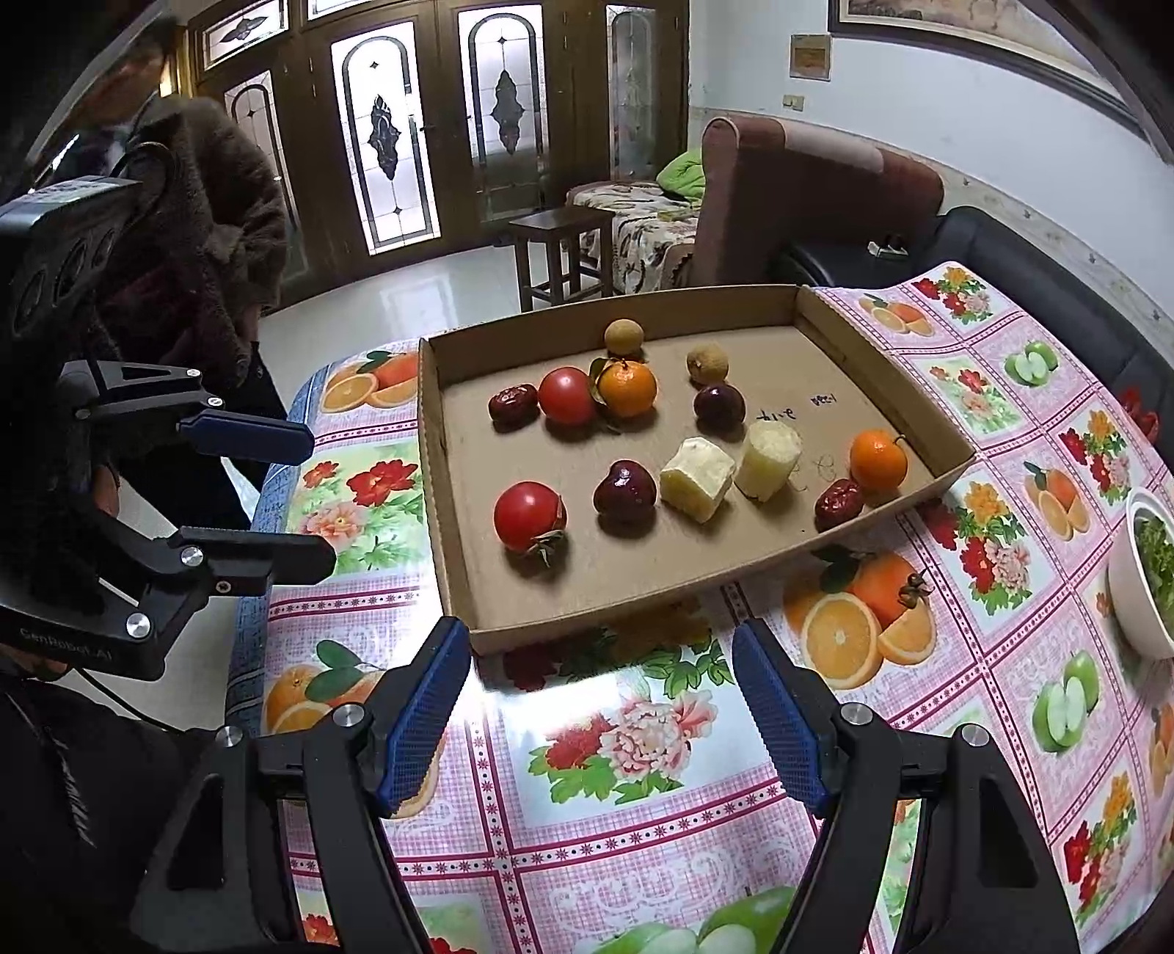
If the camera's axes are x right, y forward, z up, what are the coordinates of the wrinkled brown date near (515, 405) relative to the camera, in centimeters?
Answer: -4.8, 25.3, 5.8
